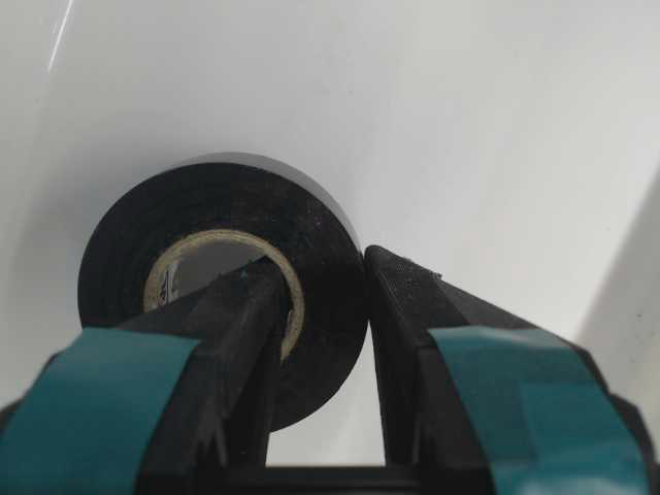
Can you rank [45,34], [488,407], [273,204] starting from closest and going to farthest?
[488,407], [273,204], [45,34]

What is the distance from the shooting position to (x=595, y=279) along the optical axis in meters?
0.186

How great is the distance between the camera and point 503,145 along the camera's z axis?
0.180 m

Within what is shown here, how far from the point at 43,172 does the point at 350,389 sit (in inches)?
4.21

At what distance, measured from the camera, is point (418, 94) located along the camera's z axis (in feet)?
0.583

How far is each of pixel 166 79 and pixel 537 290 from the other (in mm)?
119

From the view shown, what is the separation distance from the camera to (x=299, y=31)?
0.575ft

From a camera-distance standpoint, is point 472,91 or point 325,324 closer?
point 325,324

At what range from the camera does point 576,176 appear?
18.1 cm

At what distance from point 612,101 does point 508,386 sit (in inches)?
4.90

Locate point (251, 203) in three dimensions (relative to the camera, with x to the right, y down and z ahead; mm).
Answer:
(-15, -8, 139)

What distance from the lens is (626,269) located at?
0.186 metres

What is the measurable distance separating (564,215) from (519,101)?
0.112 ft

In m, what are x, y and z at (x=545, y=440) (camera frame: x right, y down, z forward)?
(0.024, 0.022, 0.071)

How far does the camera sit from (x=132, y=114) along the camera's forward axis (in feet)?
0.590

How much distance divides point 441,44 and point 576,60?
0.037 meters

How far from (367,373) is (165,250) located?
0.257 ft

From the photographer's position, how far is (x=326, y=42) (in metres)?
0.176

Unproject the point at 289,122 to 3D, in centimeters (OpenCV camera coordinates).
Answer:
(-0.9, -3.3, 17.9)

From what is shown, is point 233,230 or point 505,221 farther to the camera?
point 505,221

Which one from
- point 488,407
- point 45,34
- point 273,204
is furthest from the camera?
point 45,34

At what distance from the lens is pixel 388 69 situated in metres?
0.177
